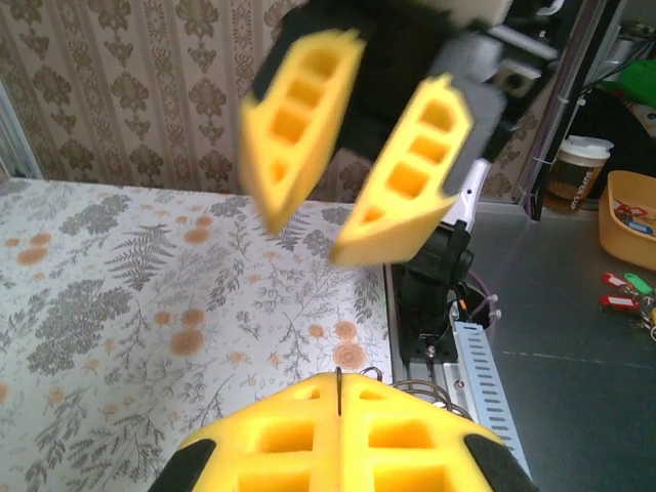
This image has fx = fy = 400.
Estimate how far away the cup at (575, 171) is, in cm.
72.0
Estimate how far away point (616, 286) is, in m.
0.62
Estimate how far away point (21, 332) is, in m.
0.49
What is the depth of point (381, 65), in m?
0.15
